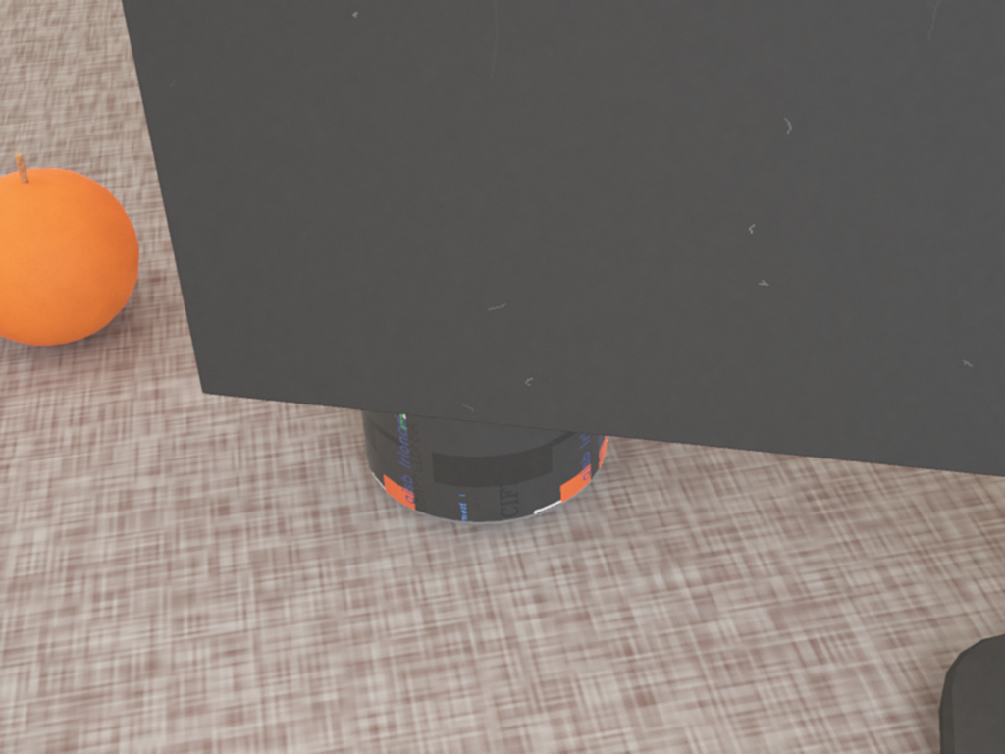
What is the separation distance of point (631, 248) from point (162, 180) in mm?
76

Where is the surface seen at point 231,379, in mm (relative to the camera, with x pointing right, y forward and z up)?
(-48, 247, 0)

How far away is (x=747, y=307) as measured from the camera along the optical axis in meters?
0.216

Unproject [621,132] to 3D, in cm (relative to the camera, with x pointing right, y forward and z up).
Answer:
(1.7, 20.3, 3.5)

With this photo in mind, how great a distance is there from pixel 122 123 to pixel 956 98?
511 millimetres

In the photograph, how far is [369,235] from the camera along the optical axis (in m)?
0.223

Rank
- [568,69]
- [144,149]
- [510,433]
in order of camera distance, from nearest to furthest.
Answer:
[568,69] → [510,433] → [144,149]

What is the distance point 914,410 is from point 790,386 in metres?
0.019

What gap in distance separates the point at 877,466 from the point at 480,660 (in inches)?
5.51

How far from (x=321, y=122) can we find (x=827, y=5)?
76 millimetres

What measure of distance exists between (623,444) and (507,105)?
0.245 meters

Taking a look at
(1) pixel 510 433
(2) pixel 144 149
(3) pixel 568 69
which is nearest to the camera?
(3) pixel 568 69

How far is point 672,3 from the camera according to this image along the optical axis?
0.624 feet

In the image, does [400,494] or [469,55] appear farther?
[400,494]

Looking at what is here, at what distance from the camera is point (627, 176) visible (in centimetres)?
20.7

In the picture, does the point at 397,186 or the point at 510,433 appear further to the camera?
the point at 510,433

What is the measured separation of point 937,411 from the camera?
0.220 meters

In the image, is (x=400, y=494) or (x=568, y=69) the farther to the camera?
(x=400, y=494)

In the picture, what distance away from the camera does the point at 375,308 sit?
0.759ft

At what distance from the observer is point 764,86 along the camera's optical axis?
0.194 metres

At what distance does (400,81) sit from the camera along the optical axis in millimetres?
206

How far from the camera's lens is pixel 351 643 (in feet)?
1.234

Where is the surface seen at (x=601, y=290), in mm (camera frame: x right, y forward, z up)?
(15, 220, 14)
